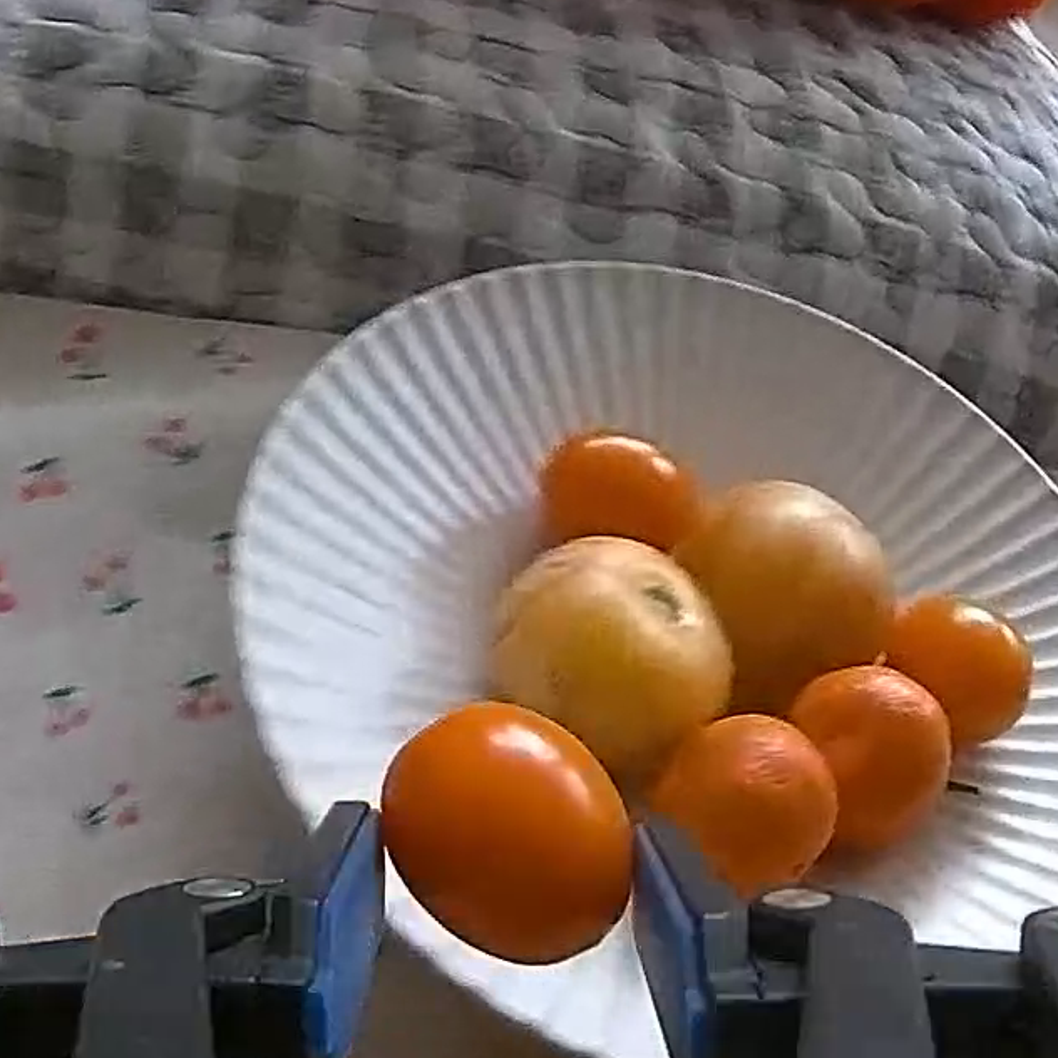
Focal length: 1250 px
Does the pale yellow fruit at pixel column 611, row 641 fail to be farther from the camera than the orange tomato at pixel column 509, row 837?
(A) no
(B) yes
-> (A)
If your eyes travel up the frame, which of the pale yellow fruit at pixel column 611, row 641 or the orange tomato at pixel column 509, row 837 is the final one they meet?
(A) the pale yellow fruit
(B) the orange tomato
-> (A)
